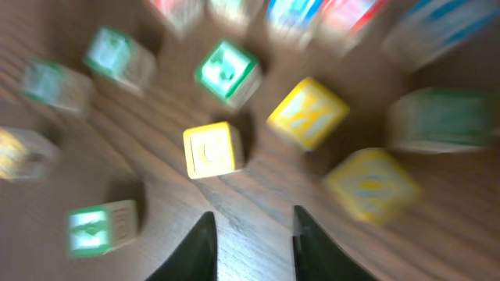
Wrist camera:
Can the hand, opened 5 cm, get around the green-edged cube seen at 228,74? yes
Range to the yellow-framed cube seen at 373,187? [centimetres] 13.3 cm
How far off is the yellow cube seen at 311,112 from the yellow-framed cube seen at 373,187? [centimetres] 5.2 cm
